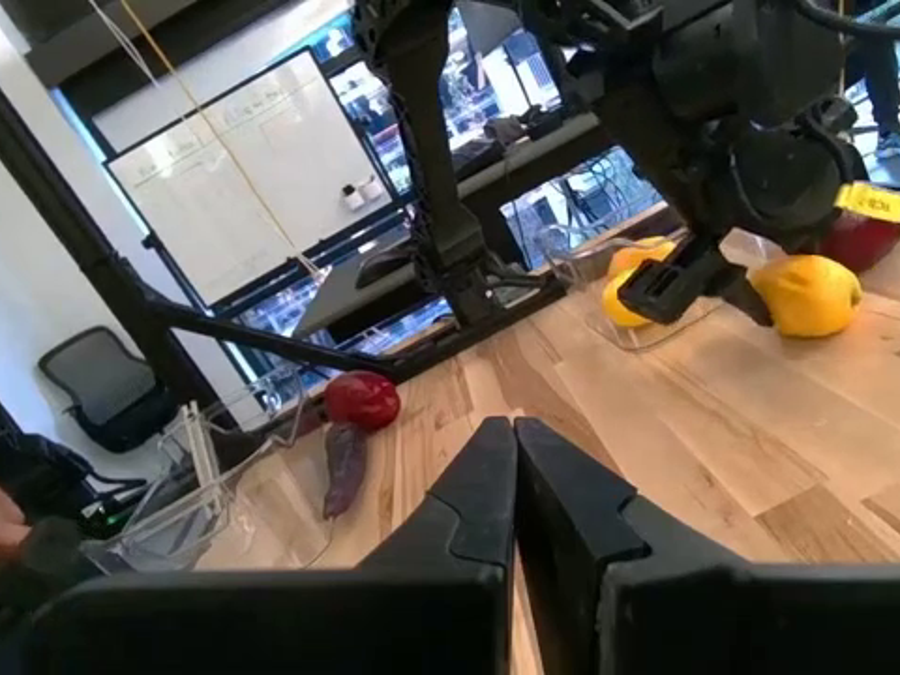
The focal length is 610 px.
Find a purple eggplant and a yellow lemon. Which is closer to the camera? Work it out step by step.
Purple eggplant: pixel (345, 439), depth ≈ 64.2 cm
Yellow lemon: pixel (809, 287), depth ≈ 41.2 cm
Compare the depths: 41.2 < 64.2
Closer: yellow lemon
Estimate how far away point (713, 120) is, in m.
0.344
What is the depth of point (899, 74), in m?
2.979
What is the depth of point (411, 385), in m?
0.750
